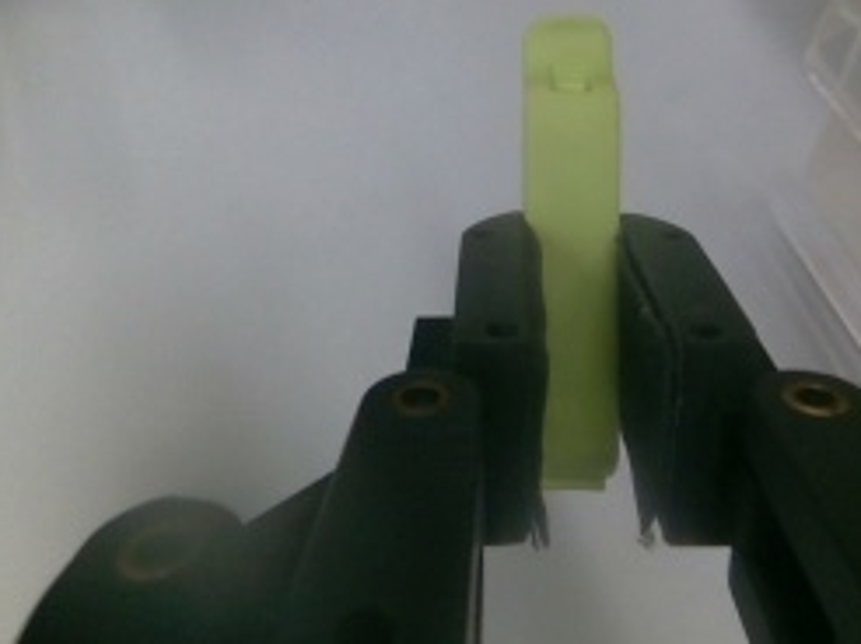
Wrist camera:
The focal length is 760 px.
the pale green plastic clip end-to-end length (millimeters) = 56
